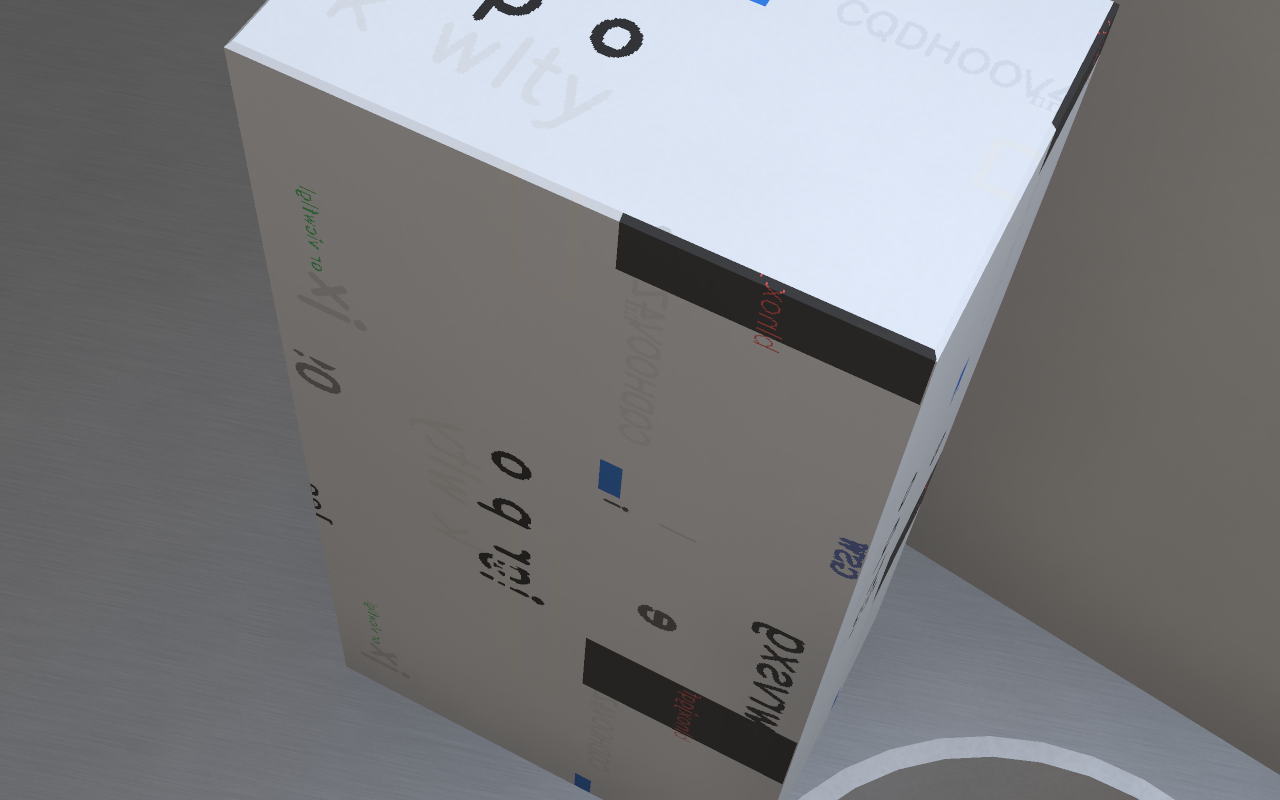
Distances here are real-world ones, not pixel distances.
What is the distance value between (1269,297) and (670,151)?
11.6 cm

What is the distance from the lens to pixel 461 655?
32.1 centimetres

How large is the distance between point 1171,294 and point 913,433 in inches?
3.73

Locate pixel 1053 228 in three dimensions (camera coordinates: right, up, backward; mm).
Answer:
(68, 28, -285)

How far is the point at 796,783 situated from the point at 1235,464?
11.0cm

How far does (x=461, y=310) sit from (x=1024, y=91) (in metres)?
0.077

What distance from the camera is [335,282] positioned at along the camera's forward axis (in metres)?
0.237

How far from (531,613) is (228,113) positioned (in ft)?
0.661

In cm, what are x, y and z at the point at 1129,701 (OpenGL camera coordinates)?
(10.3, -6.4, -36.4)

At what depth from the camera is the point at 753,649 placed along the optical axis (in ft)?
0.859

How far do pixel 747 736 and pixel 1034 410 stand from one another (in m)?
0.085

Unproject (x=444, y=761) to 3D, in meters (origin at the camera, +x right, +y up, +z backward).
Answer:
(-0.039, -0.073, -0.347)

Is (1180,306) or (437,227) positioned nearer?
(437,227)

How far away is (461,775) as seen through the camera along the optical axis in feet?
1.135

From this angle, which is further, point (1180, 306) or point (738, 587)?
point (1180, 306)

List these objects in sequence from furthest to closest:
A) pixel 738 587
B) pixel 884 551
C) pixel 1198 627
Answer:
pixel 1198 627, pixel 884 551, pixel 738 587

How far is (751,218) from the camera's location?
0.196 metres

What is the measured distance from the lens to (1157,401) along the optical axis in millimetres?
299

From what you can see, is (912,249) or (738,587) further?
(738,587)

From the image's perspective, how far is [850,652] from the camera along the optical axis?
1.050 feet

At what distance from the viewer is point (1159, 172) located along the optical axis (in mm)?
263

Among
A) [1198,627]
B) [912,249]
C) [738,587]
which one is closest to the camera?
[912,249]

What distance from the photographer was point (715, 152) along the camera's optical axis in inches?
7.93
